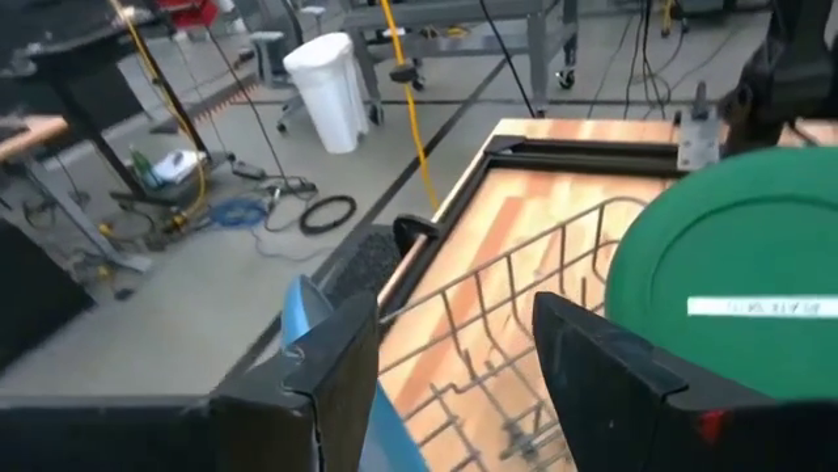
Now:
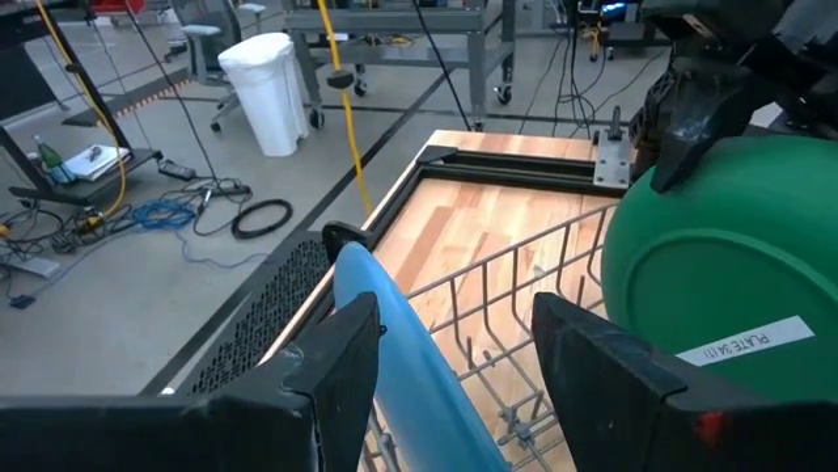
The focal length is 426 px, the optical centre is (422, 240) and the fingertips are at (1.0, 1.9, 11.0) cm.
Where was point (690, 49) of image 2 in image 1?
[810, 10]
